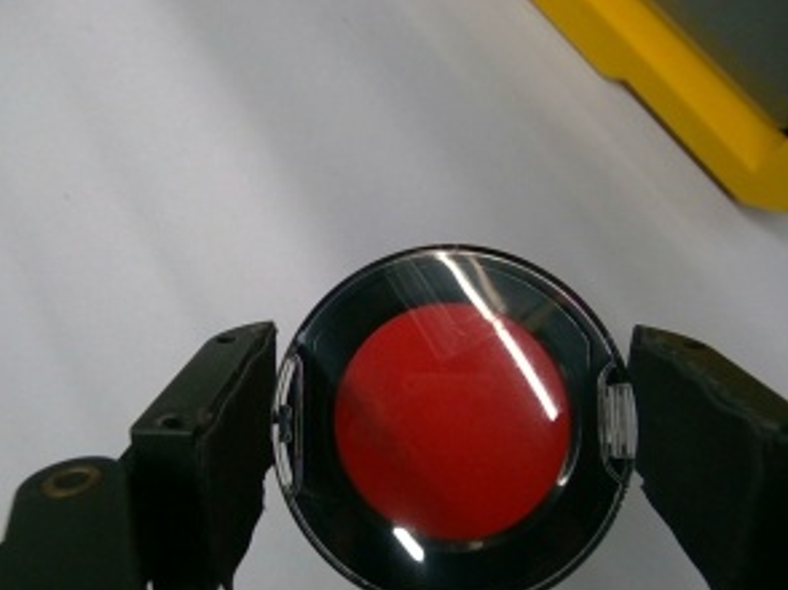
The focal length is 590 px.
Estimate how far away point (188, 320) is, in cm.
20.1
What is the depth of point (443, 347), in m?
0.086
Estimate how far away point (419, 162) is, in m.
0.210
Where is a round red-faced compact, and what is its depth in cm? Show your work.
Pixel: (454, 433)
Endpoints: (278, 418), (631, 440)
Size in pixels = √((631 - 278)² + (440 - 418)²) = 354 px
True size ≈ 5.1 cm
Depth = focal length · true size / size in pixels = 590 · 5.1 / 354 = 8.5 cm
